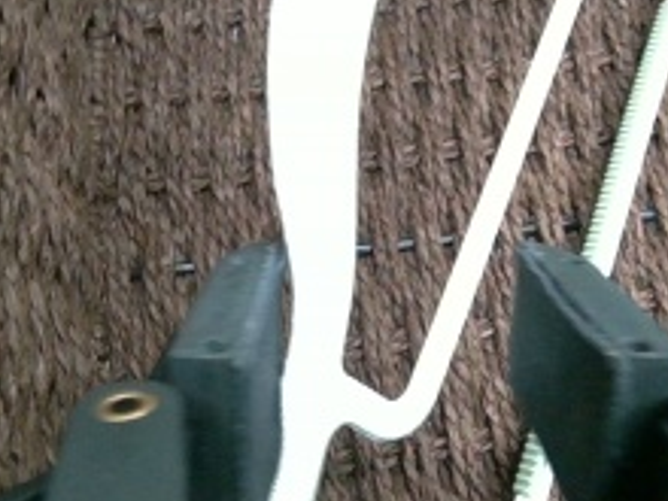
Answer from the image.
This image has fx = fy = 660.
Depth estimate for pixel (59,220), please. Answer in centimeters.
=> 13.6 cm.
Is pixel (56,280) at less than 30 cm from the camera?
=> Yes.
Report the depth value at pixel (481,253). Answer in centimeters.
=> 18.3 cm.
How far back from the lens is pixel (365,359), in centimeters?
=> 17.3 cm.
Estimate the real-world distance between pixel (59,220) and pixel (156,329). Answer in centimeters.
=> 4.4 cm.
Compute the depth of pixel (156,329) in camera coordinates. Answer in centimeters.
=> 16.9 cm.
